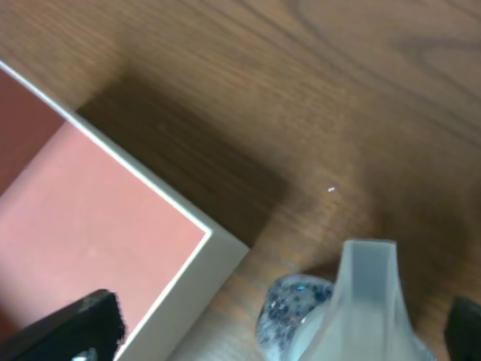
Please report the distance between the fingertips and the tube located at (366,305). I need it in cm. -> 2.3 cm
